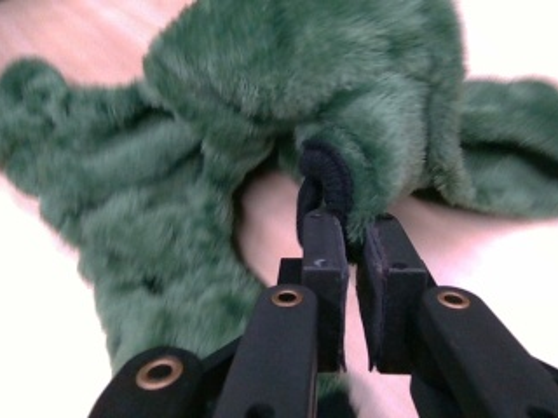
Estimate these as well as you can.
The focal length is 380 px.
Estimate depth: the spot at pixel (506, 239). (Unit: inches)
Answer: 6.5 in or so.
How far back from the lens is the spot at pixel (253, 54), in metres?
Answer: It's about 0.106 m away.
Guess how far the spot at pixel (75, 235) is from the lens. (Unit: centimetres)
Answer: It's about 14.9 cm away.
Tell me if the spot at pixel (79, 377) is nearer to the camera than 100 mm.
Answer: no
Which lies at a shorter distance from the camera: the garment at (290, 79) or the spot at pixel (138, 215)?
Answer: The garment at (290, 79), I think.
